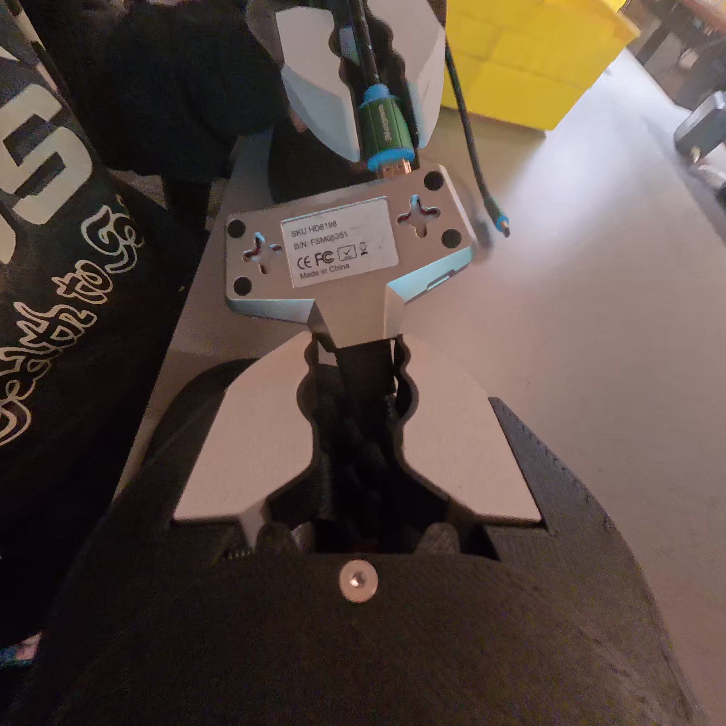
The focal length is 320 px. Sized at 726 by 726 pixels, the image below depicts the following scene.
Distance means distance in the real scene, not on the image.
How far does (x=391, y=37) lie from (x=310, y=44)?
0.036 meters

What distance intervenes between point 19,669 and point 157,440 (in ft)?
0.750

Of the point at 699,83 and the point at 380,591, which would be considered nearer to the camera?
the point at 380,591

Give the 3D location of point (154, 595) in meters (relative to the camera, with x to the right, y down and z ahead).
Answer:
(-0.033, 0.037, 0.051)

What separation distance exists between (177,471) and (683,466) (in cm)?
31.1

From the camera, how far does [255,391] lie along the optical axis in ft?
0.307

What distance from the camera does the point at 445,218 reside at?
118mm

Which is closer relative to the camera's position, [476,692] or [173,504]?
[476,692]

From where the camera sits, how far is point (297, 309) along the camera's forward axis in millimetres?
126

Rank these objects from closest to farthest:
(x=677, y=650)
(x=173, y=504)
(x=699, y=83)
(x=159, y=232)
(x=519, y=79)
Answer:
(x=173, y=504), (x=677, y=650), (x=159, y=232), (x=519, y=79), (x=699, y=83)

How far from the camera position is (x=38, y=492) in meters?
0.173

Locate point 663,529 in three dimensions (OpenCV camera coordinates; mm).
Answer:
(184, 101, 203)

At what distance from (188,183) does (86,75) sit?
0.419 ft

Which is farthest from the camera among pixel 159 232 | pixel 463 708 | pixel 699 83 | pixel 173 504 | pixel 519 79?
pixel 699 83

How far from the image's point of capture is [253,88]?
234 millimetres

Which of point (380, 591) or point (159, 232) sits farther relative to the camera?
point (159, 232)

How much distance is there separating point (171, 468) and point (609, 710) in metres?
0.080

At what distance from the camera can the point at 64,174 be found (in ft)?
0.617

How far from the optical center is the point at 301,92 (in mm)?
133

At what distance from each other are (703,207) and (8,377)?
2.403 ft

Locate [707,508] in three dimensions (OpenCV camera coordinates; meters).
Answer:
(0.227, 0.096, 0.219)

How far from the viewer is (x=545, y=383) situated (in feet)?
0.759

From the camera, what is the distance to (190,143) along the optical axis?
0.268m
